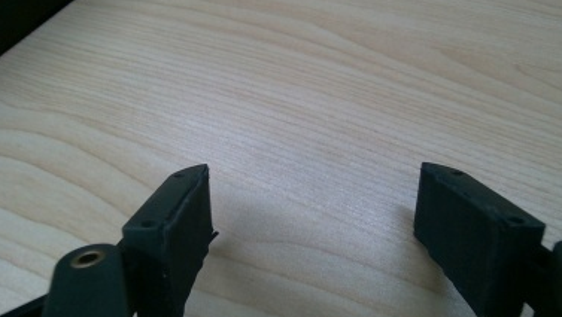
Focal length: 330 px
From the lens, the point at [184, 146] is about 13.3 cm away.
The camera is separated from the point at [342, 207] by 11.3 cm.
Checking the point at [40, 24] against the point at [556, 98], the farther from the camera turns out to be the point at [40, 24].
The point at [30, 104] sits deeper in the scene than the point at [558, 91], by 2.4 cm.
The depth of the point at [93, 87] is 15.8 cm.
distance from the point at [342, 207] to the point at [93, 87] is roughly 13.2 cm
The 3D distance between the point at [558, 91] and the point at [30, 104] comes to 23.4 cm.
